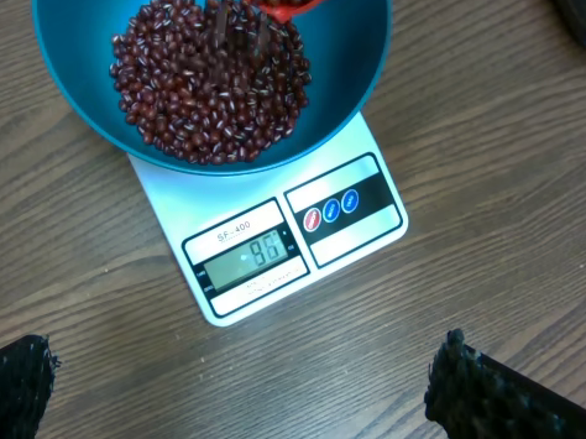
the white scale located at 265,229 forward separation from fingertips along the tool axis:
160 mm.
depth of the orange-red scoop located at 284,11:
162 mm.
left/right shift for the blue bowl located at 78,19:
Left by 90 mm.
lateral move to align with the display located at 254,255:
Right by 4 mm.
the orange-red scoop located at 284,11 lateral displacement from the jaws:
Right by 15 mm.
TCP to the blue bowl located at 78,19 along tool axis:
164 mm.
axial distance tip to the display located at 254,255:
152 mm.
